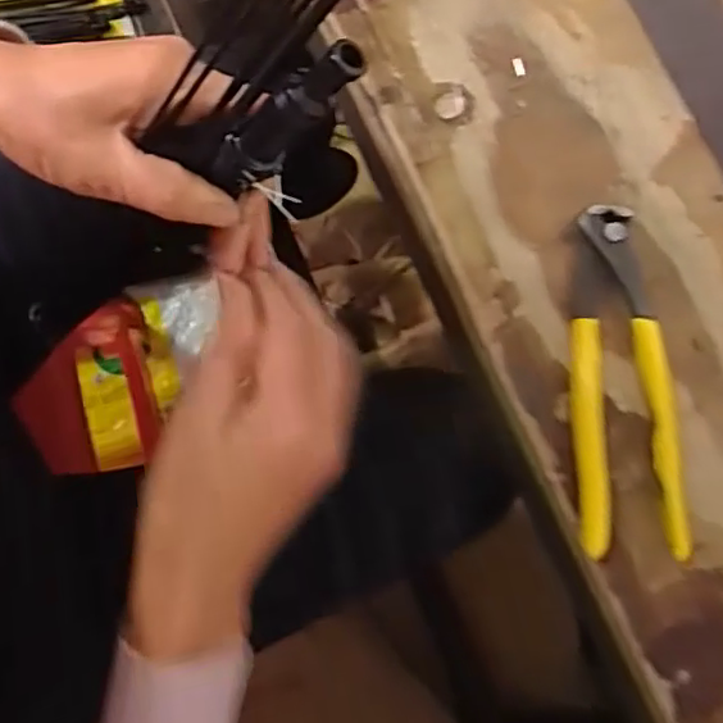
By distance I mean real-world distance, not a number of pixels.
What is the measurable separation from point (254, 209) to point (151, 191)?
1.59 inches

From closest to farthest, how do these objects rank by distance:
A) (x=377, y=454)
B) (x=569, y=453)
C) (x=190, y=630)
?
(x=190, y=630) < (x=569, y=453) < (x=377, y=454)

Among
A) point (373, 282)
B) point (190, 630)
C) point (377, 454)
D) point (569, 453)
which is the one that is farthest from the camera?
point (373, 282)

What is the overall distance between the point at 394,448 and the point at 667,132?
23.0cm

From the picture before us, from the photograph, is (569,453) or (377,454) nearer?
(569,453)

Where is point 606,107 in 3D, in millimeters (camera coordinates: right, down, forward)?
(135, -143, 410)

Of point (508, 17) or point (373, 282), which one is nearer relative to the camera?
point (508, 17)

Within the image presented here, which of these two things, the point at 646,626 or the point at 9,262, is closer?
the point at 646,626

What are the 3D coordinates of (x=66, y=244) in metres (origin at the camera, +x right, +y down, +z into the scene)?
(-0.187, -0.075, 0.449)

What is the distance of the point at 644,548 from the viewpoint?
39.5 centimetres

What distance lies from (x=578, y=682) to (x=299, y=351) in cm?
72.8

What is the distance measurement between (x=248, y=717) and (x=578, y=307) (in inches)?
18.03

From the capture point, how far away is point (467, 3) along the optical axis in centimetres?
40.1

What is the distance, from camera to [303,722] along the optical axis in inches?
27.25

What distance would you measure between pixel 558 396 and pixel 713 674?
137 millimetres

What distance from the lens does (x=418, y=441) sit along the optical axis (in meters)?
0.43

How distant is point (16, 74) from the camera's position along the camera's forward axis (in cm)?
26.1

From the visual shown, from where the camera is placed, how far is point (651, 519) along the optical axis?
0.40 metres

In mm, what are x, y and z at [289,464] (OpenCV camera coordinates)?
(-31, 38, 318)

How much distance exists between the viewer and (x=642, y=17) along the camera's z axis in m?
0.42

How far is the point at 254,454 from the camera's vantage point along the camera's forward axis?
310 millimetres

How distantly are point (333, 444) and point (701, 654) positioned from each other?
205mm

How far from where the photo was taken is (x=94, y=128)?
0.26 m
